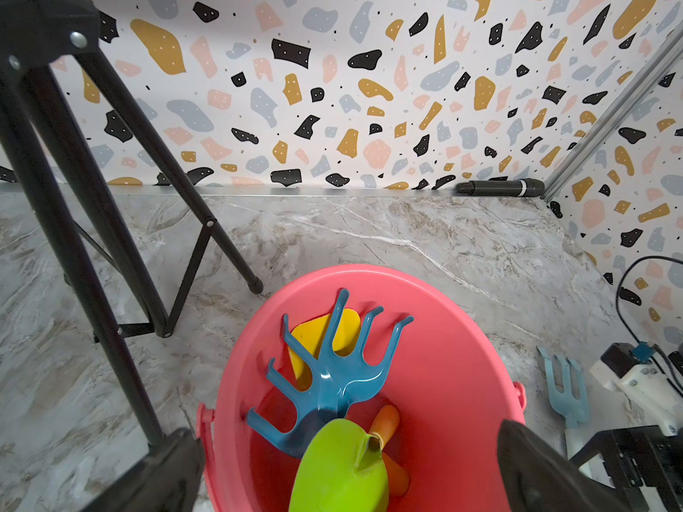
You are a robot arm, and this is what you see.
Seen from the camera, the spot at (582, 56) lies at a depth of 20.9 in.
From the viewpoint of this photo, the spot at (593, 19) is 19.3 in away.
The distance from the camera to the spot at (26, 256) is 15.2 in.
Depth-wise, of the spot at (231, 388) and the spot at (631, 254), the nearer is the spot at (231, 388).
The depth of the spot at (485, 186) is 26.5 in.
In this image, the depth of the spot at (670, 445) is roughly 10.6 in.
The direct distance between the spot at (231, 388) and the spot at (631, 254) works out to 31.5 in.
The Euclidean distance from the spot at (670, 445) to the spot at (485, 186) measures 20.0 in.
